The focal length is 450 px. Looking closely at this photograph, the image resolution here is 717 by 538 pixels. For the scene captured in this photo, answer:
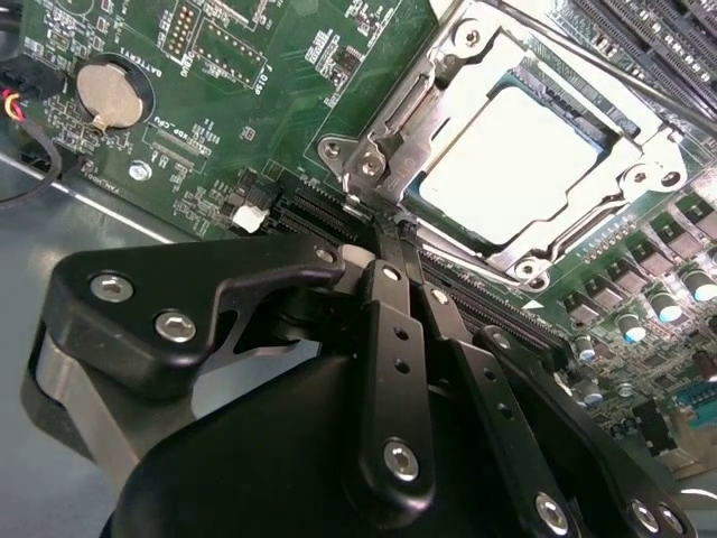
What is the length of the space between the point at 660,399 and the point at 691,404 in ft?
0.040

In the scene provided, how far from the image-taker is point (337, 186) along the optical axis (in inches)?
6.09

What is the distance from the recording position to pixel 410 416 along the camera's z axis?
0.235ft

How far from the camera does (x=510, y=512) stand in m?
0.064

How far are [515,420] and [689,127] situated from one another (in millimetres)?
110

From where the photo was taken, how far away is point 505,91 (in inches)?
4.78

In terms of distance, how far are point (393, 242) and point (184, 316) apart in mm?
79

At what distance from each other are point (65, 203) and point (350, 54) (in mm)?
110

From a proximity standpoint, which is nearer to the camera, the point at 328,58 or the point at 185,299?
the point at 185,299

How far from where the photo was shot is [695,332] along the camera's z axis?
0.181 meters

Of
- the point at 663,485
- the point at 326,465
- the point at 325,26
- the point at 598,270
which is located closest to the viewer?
the point at 326,465

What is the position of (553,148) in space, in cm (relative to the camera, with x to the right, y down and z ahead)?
(5.8, -3.5, 13.0)

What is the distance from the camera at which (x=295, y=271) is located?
0.100 metres

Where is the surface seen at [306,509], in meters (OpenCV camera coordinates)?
(-0.007, 0.032, 0.058)

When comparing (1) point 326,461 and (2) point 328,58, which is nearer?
(1) point 326,461

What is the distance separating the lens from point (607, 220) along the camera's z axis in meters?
0.146

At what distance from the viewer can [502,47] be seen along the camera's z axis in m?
0.116
